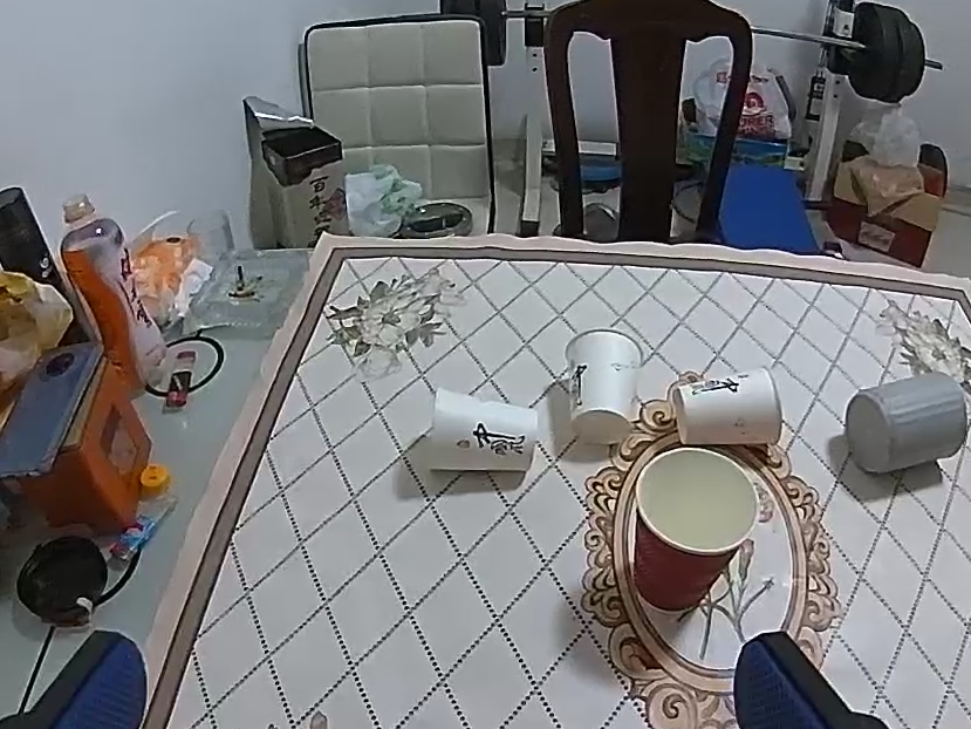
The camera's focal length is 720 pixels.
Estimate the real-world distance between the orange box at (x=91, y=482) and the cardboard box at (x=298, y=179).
85.0 cm
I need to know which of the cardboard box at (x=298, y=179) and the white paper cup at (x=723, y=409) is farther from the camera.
the cardboard box
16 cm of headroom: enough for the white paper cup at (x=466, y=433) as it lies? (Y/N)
Y
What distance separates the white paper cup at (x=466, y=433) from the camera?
60.6 cm
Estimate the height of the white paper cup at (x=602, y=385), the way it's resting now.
6.8 cm
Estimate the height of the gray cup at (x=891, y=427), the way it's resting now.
8.1 cm
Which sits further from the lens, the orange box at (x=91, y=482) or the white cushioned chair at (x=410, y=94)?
the white cushioned chair
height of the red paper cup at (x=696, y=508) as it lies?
11.2 cm
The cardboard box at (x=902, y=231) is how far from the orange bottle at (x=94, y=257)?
238.9 cm
